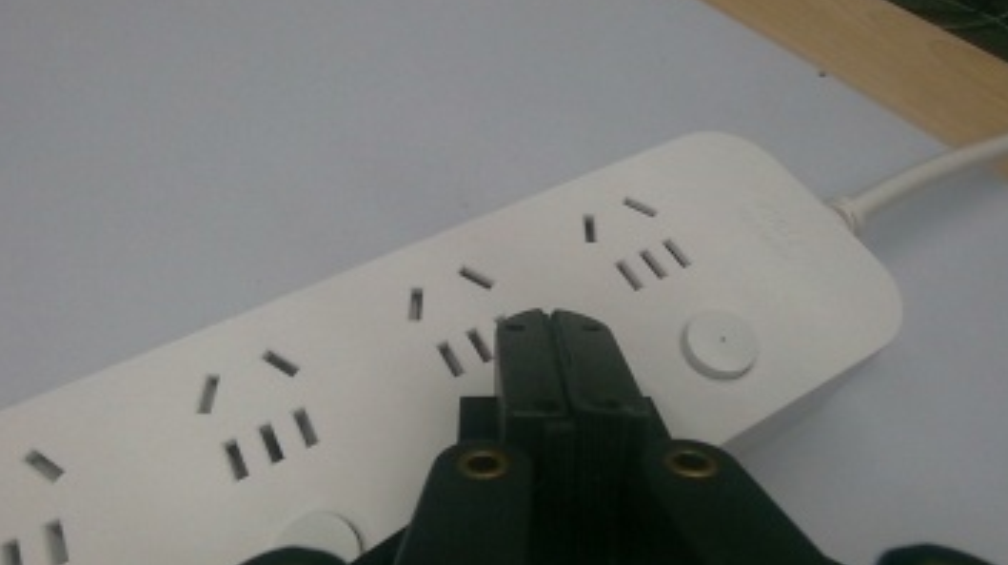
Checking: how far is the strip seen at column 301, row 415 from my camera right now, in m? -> 0.112m.
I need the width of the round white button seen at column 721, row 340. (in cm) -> 1.5cm.
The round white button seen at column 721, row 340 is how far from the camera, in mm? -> 119mm.
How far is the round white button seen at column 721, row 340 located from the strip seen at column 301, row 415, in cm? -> 8.0cm.
